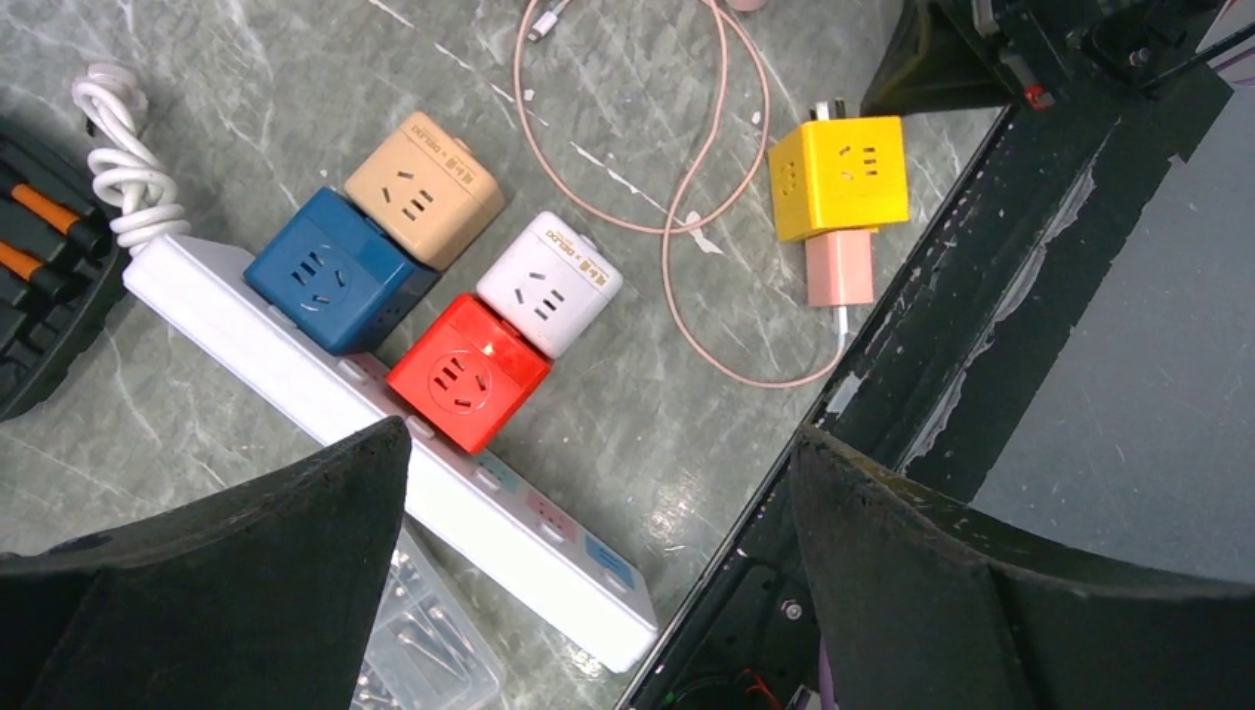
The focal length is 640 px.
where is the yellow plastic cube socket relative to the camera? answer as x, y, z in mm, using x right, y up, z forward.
(116, 108, 348)
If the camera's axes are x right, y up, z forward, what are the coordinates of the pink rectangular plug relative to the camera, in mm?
(120, 61, 360)
